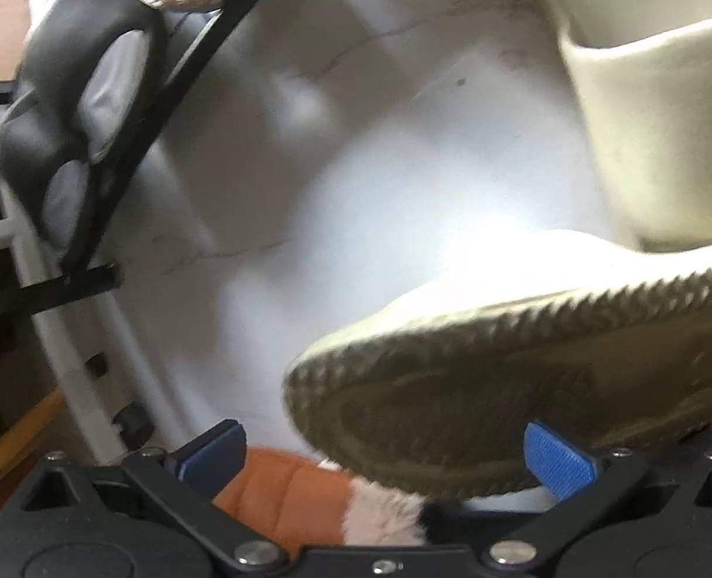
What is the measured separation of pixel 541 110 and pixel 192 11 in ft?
0.687

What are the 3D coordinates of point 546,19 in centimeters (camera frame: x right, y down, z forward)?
(9.4, -14.4, 18.0)

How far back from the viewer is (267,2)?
0.262 metres

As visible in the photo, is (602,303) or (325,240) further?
(325,240)

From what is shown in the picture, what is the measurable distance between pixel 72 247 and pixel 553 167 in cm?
37.3

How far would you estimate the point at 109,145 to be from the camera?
0.892 ft

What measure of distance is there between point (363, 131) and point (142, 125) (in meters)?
0.158

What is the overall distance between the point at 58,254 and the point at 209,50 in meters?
0.241

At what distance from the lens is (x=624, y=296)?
11.8 centimetres

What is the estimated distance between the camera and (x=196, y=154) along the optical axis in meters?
0.326

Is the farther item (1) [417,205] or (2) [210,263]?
(2) [210,263]

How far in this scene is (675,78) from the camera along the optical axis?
0.100 meters

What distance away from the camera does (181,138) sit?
0.332 metres

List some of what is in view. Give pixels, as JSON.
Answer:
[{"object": "pale fur cuff", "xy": [382, 515]}, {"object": "cream slide", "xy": [555, 361]}]

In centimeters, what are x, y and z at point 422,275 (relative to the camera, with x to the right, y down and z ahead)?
(3.9, -0.8, 25.4)

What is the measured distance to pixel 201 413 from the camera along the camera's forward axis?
15.94 inches

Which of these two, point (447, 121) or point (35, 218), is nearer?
point (447, 121)

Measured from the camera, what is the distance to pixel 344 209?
271 mm
